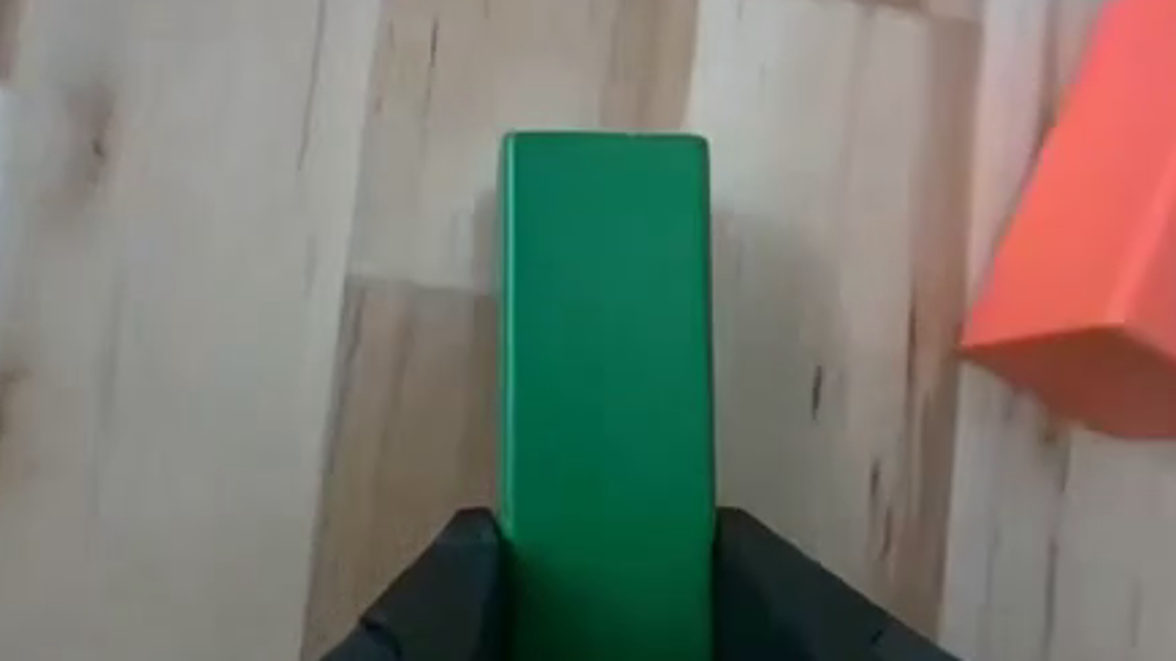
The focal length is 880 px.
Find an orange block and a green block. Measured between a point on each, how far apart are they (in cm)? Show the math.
Orange block: at (1171, 302), depth: about 9.8 cm
Green block: at (605, 193), depth: about 9.1 cm
Difference in the image plane: about 6.5 cm
Depth difference = 9.8 - 9.1 = 0.7 cm
Distance = sqrt(difference in the image plane^2 + depth difference^2) = sqrt(6.5^2 + 0.7^2) = 6.5 cm
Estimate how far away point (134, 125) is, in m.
0.11
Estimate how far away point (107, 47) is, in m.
0.11
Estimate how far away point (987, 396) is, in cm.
12.6
